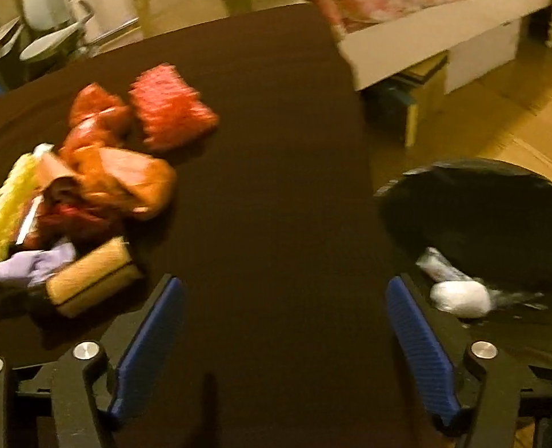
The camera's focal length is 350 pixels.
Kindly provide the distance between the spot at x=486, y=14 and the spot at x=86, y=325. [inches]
52.8 in.
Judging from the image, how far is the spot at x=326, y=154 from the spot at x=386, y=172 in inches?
32.3 in.
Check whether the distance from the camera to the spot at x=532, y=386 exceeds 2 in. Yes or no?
Yes.
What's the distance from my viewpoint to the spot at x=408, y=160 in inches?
38.2 in.
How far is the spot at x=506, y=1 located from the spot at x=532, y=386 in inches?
56.9 in.
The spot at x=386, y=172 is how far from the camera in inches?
37.8 in.
